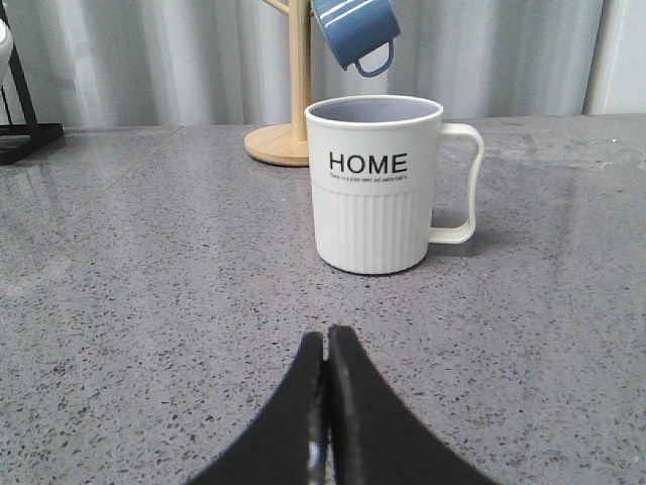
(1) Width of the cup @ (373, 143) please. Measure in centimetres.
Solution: 10.0 centimeters.
